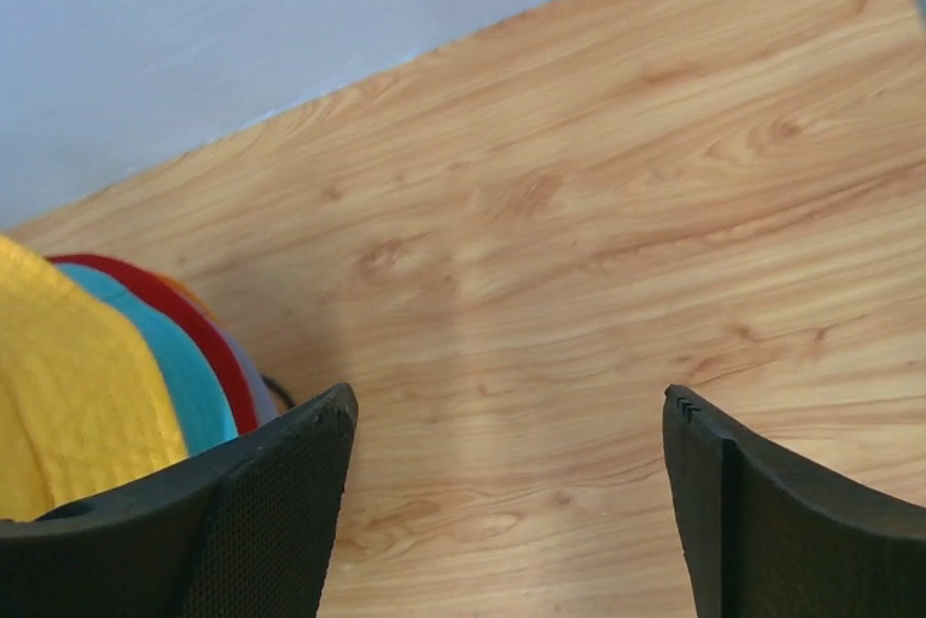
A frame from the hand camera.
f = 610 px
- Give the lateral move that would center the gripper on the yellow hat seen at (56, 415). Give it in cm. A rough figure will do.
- Something like 18 cm to the left.
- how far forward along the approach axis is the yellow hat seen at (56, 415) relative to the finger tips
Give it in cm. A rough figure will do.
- The yellow hat seen at (56, 415): 4 cm.
